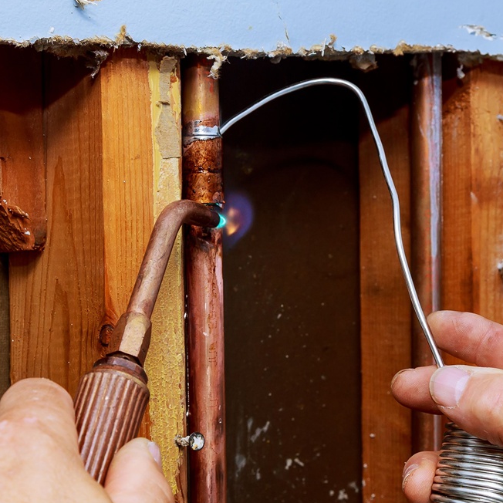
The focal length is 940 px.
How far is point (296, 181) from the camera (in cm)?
55.6
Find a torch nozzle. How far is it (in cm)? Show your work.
Pixel: (155, 273)
Edge pixels: (119, 352), (191, 200)
Apparent size = √((191 - 119)² + (352 - 200)²) = 168 px
True size ≈ 6.6 cm
Depth = focal length × true size / apparent size = 940 × 6.6 / 168 = 36.9 cm
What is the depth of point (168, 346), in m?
0.412
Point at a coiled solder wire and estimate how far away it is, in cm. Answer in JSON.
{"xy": [464, 456], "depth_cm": 41.2}
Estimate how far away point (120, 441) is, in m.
0.330
